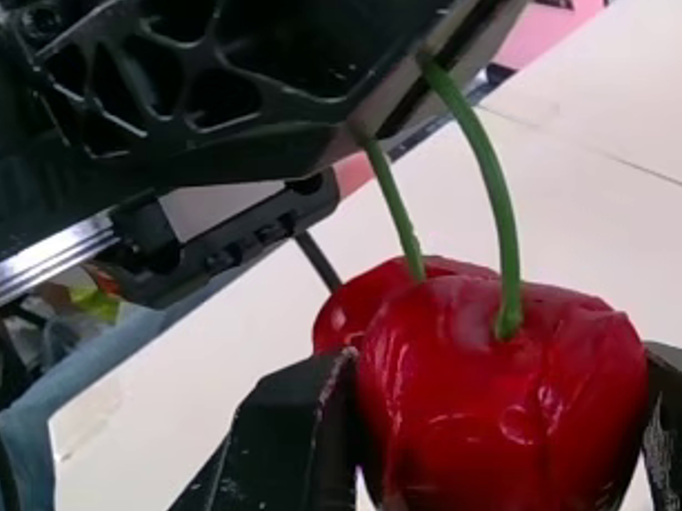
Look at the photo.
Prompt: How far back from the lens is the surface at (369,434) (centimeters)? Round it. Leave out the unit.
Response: 9

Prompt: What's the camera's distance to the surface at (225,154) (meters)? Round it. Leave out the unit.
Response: 0.09

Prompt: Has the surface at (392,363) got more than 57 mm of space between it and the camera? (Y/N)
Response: Y.

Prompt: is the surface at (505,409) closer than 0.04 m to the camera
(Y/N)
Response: N.

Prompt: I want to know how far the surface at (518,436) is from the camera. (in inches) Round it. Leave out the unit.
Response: 3

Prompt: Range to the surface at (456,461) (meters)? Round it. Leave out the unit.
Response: 0.08

